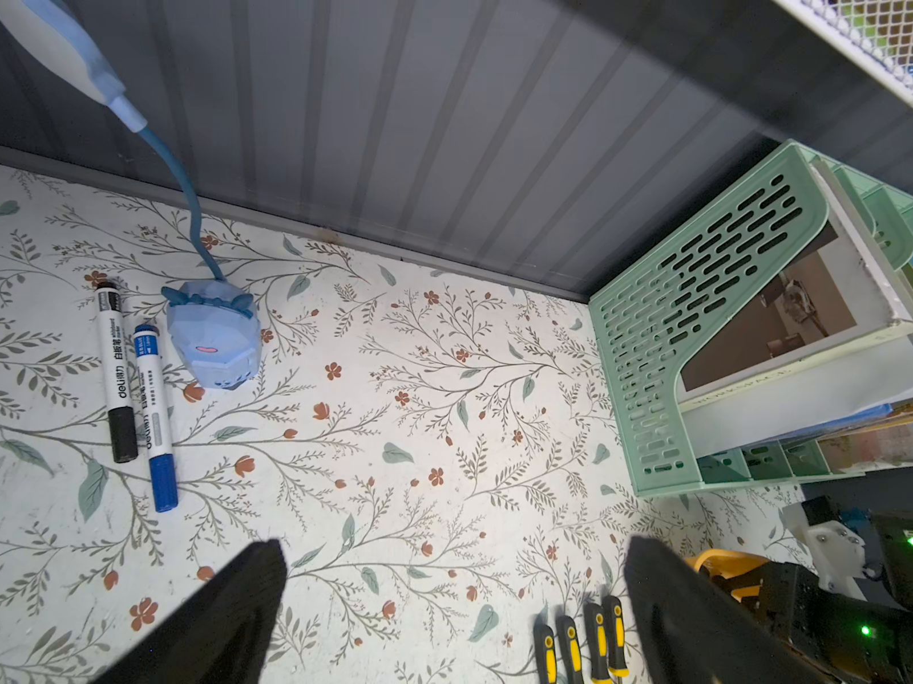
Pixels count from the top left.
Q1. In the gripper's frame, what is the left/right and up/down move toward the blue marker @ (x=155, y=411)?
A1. left 23 cm / down 9 cm

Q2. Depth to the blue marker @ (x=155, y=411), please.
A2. 30 cm

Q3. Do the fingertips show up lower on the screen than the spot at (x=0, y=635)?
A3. no

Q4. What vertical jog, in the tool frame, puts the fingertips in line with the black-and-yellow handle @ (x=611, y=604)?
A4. down 30 cm

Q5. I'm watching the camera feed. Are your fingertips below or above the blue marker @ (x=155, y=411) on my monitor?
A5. below

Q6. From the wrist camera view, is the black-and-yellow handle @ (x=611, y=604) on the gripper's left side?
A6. no

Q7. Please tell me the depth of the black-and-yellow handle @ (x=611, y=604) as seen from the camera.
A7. 38 cm

